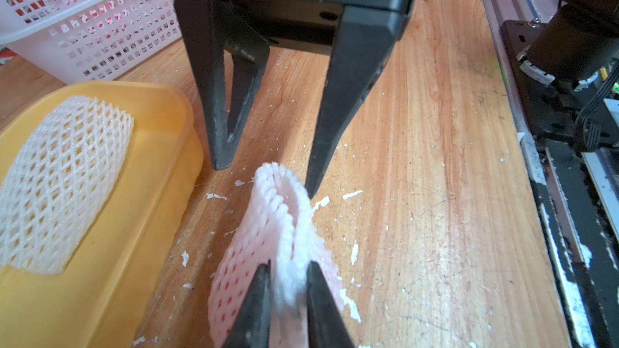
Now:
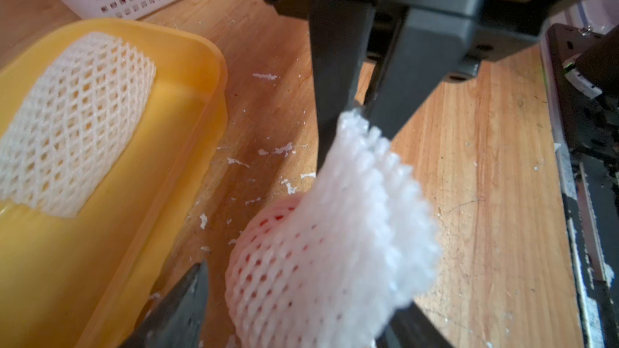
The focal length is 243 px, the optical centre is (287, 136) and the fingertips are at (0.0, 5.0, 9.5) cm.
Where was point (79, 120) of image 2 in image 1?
[60, 178]
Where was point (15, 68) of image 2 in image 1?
[0, 140]
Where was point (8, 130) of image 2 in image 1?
out of view
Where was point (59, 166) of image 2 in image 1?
[41, 225]
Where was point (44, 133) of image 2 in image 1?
[27, 196]
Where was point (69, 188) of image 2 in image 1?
[52, 245]
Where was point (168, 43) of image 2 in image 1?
[141, 96]
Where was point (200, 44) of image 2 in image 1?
[168, 92]
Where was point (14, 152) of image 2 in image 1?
[1, 218]
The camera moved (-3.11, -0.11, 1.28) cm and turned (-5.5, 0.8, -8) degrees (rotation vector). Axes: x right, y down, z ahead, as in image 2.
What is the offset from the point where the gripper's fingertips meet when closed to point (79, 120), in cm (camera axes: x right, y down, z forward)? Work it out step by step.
In image 1: (60, 178)
Lens distortion: small
With the camera's turn undone = (60, 178) rotated by (5.5, -0.8, 8) degrees = (53, 122)
Parallax in x = 53 - 79 = -26 px
Pixels from centre = 53 - 287 = -234 px
Depth = (focal length * move right - pixels from centre * move ahead) / parallax = (243 * (-3.11) - (-234) * 1.28) / (-26) = (-755.73 - (-299.52)) / (-26) = -456.21 / (-26) = 17.5 cm
Right of the camera = (x - centre x) * depth / focal length = (79 - 287) * 17.5 / 243 = -15.0 cm
Down from the camera = (y - centre y) * depth / focal length = (120 - 136) * 17.5 / 243 = -1.2 cm
From the fingertips = (right, down, depth) - fingertips = (-15.0, -1.2, 17.5) - (0.0, 5.0, 9.5) = (-15.0, -6.2, 8.0) cm
Is that point where the fingertips would close? no
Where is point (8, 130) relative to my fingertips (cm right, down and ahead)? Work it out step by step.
In image 1: out of view, so can't triangulate
Depth by eye ≈ 17.1 cm
Right of the camera = (x - centre x) * depth / focal length = (8 - 287) * 17.1 / 243 = -19.6 cm
Down from the camera = (y - centre y) * depth / focal length = (130 - 136) * 17.1 / 243 = -0.4 cm
From the fingertips = (right, down, depth) - fingertips = (-19.6, -0.4, 17.1) - (0.0, 5.0, 9.5) = (-19.6, -5.4, 7.6) cm
Is that point where the fingertips would close? no
